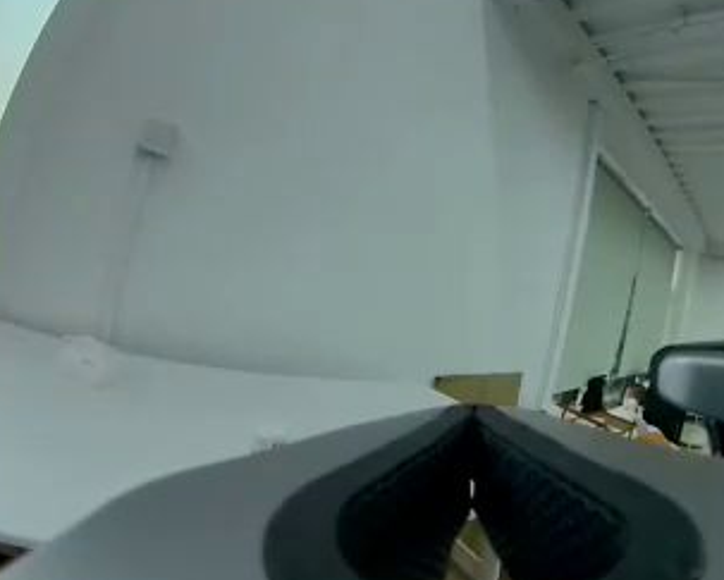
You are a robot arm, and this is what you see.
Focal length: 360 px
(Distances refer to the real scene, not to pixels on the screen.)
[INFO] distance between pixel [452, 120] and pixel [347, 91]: 425 millimeters
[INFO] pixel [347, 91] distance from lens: 996 millimeters
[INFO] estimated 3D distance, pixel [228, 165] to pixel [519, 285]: 1275 millimeters
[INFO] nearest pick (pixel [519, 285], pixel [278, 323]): pixel [278, 323]
